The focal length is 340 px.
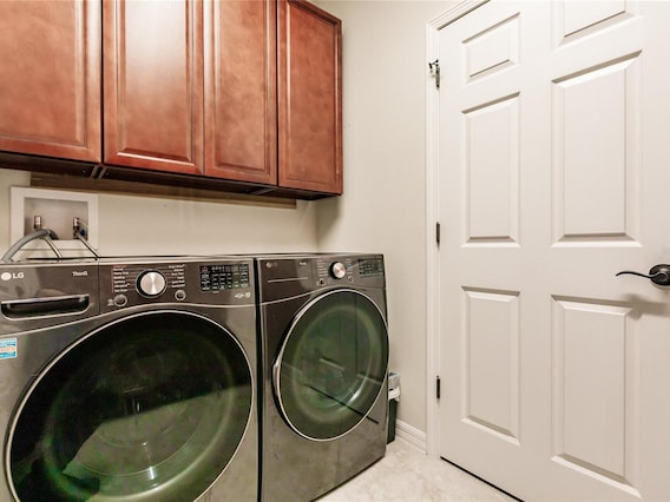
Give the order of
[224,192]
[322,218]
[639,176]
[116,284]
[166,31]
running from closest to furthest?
[116,284] < [639,176] < [166,31] < [224,192] < [322,218]

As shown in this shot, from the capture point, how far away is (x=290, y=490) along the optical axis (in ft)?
4.10

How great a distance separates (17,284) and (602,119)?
5.77 ft

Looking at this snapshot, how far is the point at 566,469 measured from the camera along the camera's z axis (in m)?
1.24

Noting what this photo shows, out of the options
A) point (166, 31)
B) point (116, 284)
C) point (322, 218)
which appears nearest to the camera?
point (116, 284)

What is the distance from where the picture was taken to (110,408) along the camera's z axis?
94cm

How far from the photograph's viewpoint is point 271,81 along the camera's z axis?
1622mm

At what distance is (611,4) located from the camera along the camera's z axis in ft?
3.67

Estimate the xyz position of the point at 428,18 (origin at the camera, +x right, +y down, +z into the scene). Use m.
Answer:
(0.44, -1.09, 1.62)

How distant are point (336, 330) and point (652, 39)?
1.40 metres

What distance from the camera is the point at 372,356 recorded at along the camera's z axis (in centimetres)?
153

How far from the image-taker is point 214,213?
72.2 inches

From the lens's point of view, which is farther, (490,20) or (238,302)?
(490,20)

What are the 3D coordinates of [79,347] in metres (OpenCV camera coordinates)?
(-0.66, 0.25, 0.87)

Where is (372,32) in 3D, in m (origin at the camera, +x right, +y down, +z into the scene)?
(0.20, -1.19, 1.86)

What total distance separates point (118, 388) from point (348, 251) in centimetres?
134

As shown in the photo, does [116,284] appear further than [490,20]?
No

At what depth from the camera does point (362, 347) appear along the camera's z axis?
1.50 meters

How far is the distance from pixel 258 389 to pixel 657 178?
1.42m

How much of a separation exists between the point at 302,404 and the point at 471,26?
5.55 ft

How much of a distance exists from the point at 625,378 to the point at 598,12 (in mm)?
1196

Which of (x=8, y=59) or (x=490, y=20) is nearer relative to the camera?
(x=8, y=59)

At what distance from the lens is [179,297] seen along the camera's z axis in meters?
1.01
